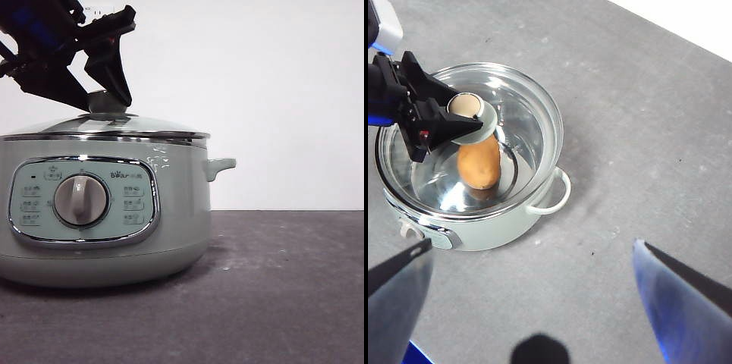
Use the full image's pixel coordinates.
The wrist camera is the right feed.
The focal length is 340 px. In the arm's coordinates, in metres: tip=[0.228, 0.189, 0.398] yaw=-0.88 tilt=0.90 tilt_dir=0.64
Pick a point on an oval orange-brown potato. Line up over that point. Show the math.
Oval orange-brown potato: pixel (481, 162)
Going straight down, the gripper lands at: (510, 343)
Error right in the image ≈ -0.052 m
Error up in the image ≈ 0.216 m
Image right, in the arm's axes = (cos(yaw), sin(yaw)) = (cos(-0.88), sin(-0.88)) = (0.637, -0.771)
Image up, in the arm's axes = (-sin(yaw), cos(yaw)) = (0.771, 0.637)
Move = error right × image right + error up × image up = -0.052 × (0.637, -0.771) + 0.216 × (0.771, 0.637) = (0.133, 0.178) m
Goal = tip + move = (0.228, 0.189) + (0.133, 0.178) = (0.361, 0.367) m
Distance to move = √(0.133² + 0.178²) = 0.222 m
Lined up already (within 0.02 m)? 0.222 ≥ 0.02, so no
